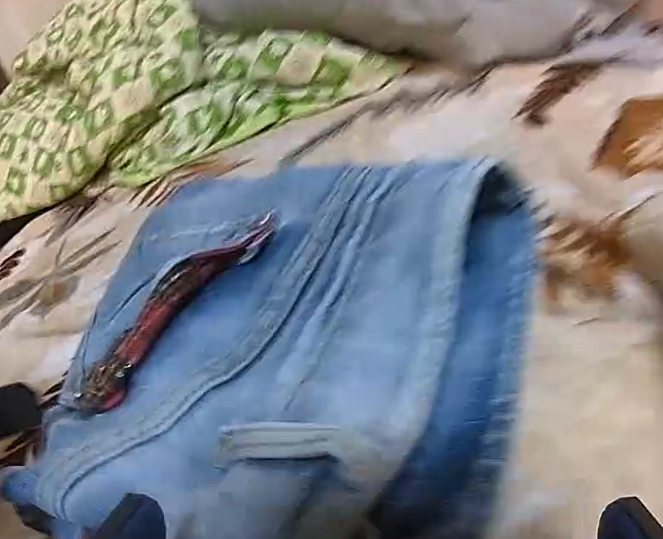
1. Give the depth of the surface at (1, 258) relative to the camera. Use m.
0.624 metres
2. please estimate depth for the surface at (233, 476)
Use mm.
125 millimetres
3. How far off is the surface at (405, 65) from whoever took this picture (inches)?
21.1 inches
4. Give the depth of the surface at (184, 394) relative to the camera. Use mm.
171 millimetres
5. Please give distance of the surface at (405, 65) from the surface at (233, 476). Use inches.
19.9 inches
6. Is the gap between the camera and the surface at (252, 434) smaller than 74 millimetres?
no
